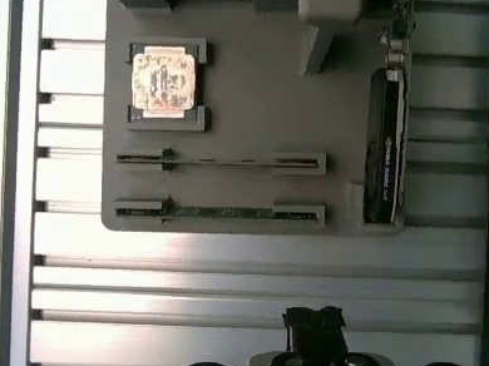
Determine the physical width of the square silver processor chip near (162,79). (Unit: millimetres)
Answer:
I'd say 44 mm.
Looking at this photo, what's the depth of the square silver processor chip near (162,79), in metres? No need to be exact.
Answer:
Roughly 0.34 m.
